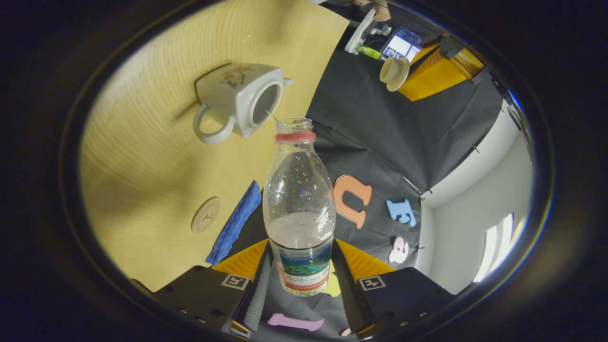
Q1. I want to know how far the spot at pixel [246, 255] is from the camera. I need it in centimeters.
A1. 10.4 cm

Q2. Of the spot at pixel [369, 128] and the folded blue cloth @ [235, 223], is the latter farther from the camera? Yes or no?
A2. no

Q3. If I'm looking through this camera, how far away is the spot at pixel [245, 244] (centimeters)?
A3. 56.8 cm

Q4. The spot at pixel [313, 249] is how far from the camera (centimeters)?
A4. 10.4 cm

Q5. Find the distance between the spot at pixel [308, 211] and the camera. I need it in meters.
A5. 0.099 m

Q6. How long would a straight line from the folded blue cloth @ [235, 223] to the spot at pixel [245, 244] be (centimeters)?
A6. 22.5 cm

